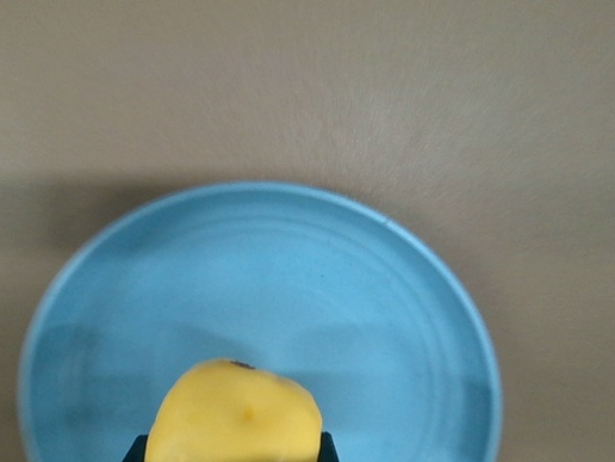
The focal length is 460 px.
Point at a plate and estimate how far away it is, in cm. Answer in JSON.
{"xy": [286, 279], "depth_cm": 19.6}
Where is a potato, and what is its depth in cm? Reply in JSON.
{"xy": [233, 442], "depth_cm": 13.4}
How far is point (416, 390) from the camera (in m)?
0.20
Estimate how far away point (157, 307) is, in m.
0.20
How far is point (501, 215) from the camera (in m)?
0.19
